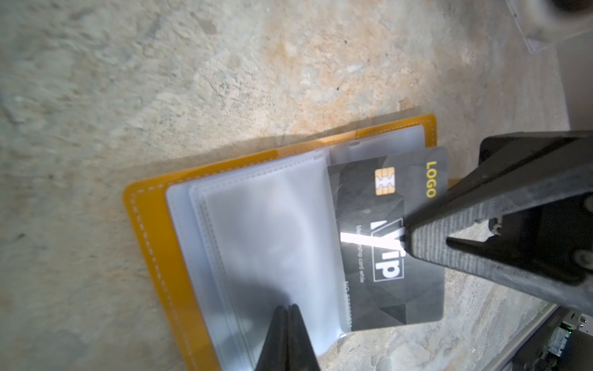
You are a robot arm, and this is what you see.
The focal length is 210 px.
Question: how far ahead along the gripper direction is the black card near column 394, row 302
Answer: 0.011 m.

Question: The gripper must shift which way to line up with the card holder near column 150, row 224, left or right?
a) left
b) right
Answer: a)

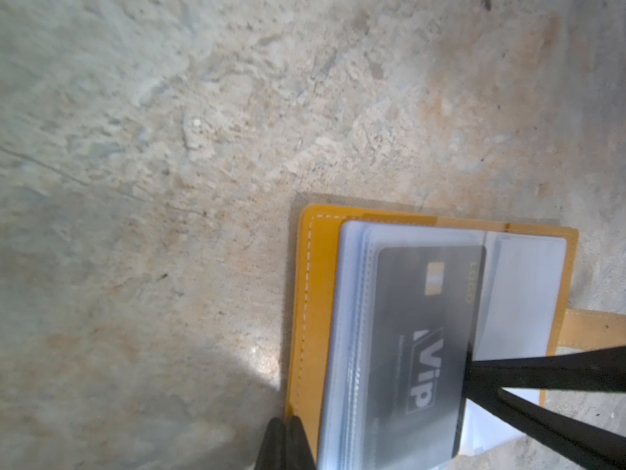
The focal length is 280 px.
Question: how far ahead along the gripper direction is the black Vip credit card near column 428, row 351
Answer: 0.016 m.

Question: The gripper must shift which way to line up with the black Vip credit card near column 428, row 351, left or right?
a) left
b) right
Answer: b)

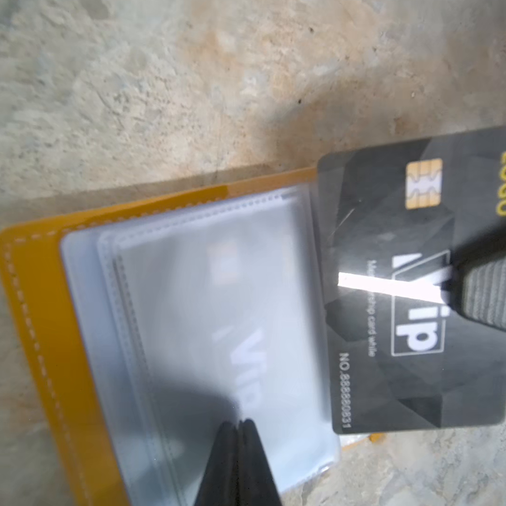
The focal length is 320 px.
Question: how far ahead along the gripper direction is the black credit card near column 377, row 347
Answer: 0.015 m.

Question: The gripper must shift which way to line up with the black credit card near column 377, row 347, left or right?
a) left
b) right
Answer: b)

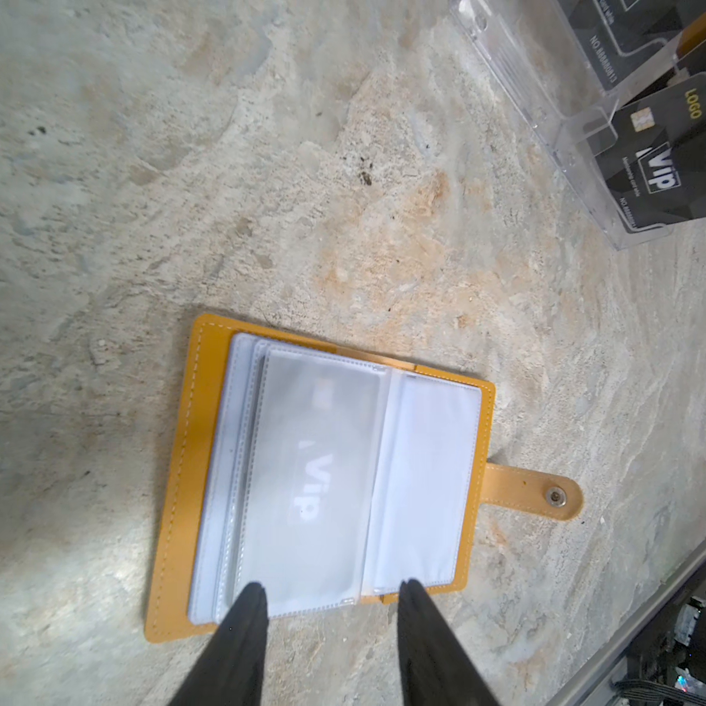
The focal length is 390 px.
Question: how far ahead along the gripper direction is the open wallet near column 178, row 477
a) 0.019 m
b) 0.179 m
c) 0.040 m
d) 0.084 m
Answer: c)

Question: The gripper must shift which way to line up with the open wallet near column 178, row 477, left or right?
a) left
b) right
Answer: a)

